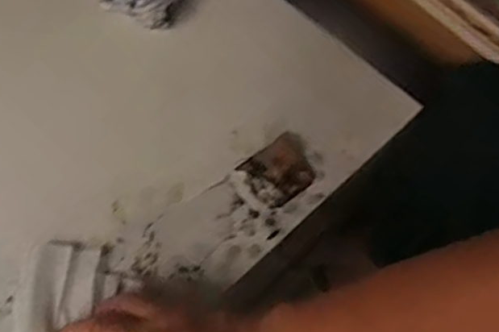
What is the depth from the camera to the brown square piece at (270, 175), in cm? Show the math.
Edges: (243, 184), (302, 141)
Real size across the line of sight ≈ 5.7 cm
Size in the image = √((302 - 243)² + (184 - 141)²) = 73 px
Focal length ≈ 630 px
Distance from the camera = focal length · real size / size in the image = 630 · 5.7 / 73 = 49.2 cm
